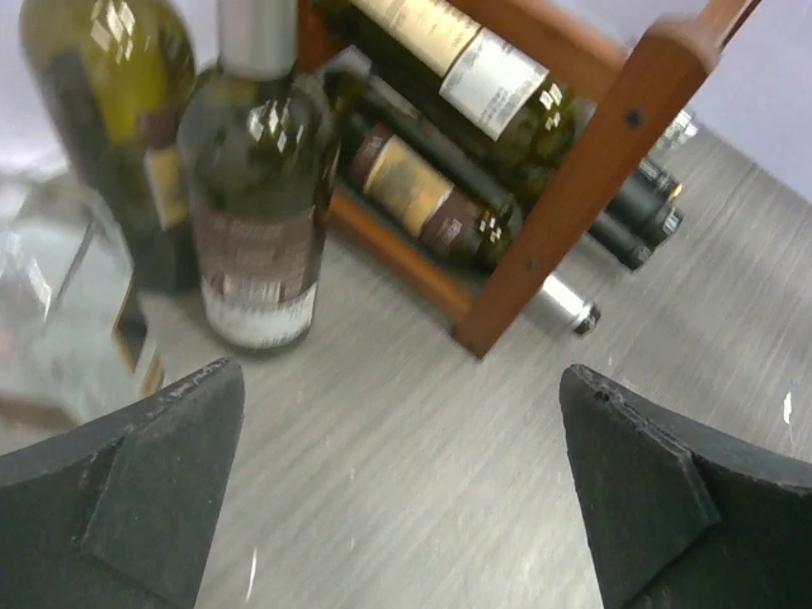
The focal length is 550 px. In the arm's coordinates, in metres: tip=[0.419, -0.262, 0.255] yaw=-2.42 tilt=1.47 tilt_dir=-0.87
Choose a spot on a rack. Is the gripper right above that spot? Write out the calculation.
Rack: at (640, 83)
Where the gripper would land: (338, 540)
Gap right in the image ≈ 0.093 m
Gap up in the image ≈ 0.130 m
Image right, in the arm's axes = (cos(yaw), sin(yaw)) = (cos(-2.42), sin(-2.42)) = (-0.751, -0.661)
Image up, in the arm's axes = (-sin(yaw), cos(yaw)) = (0.661, -0.751)
Move = gap right * image right + gap up * image up = 0.093 * (-0.751, -0.661) + 0.130 * (0.661, -0.751) = (0.016, -0.159) m
Target = tip + move = (0.419, -0.262) + (0.016, -0.159) = (0.435, -0.421) m
Distance to move = sqrt(0.016^2 + (-0.159)^2) = 0.160 m
Lined up (within 0.02 m)? 0.160 >= 0.02, so no
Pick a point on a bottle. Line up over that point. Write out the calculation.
Bottle: at (258, 136)
Where the gripper would land: (338, 540)
Gap right in the image ≈ -0.055 m
Gap up in the image ≈ 0.111 m
Image right, in the arm's axes = (cos(yaw), sin(yaw)) = (cos(-2.42), sin(-2.42)) = (-0.751, -0.661)
Image up, in the arm's axes = (-sin(yaw), cos(yaw)) = (0.661, -0.751)
Move = gap right * image right + gap up * image up = -0.055 * (-0.751, -0.661) + 0.111 * (0.661, -0.751) = (0.115, -0.047) m
Target = tip + move = (0.419, -0.262) + (0.115, -0.047) = (0.534, -0.309) m
Distance to move = sqrt(0.115^2 + (-0.047)^2) = 0.124 m
Lined up to begin with (within 0.02 m)? 0.124 >= 0.02, so no
